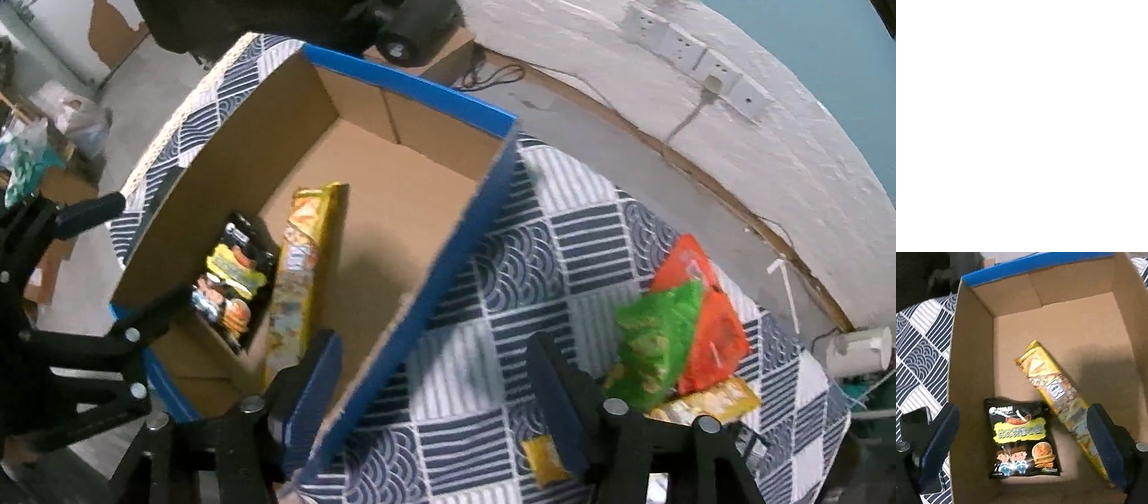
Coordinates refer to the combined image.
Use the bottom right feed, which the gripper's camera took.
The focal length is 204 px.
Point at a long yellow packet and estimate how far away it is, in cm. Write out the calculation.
Pixel: (1053, 390)
Edge pixels: (1060, 422), (1087, 402)
Apparent size = √((1087 - 1060)² + (422 - 402)²) = 34 px
True size ≈ 4.0 cm
Depth = focal length × true size / apparent size = 204 × 4.0 / 34 = 24.0 cm
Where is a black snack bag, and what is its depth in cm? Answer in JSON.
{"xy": [1022, 441], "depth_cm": 23.3}
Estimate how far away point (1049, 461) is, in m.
0.23
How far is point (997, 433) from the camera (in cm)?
24.2
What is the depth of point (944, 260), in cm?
74.0
